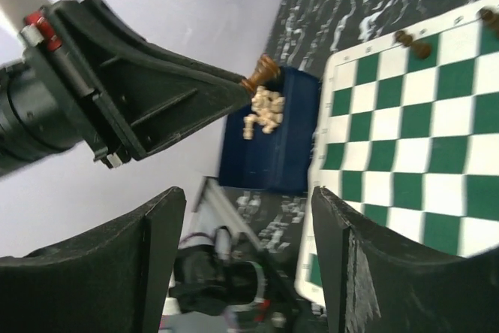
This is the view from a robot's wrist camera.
(1) Is the blue tray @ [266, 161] positioned to the left or right of the gripper in this frame?
Solution: Right
(2) Please estimate how far the blue tray lies ahead of the gripper tips along its pointing axis.
Solution: 27.0 cm
